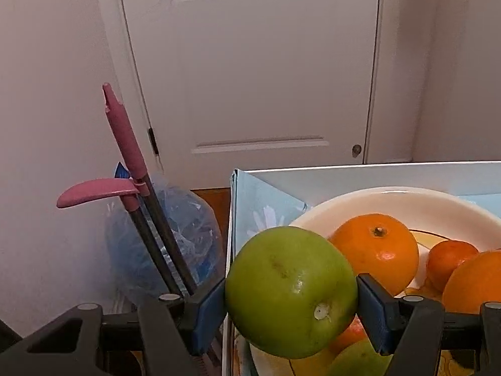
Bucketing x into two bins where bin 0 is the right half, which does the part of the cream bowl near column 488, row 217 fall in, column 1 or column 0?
Column 0.

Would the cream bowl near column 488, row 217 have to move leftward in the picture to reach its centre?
Yes.

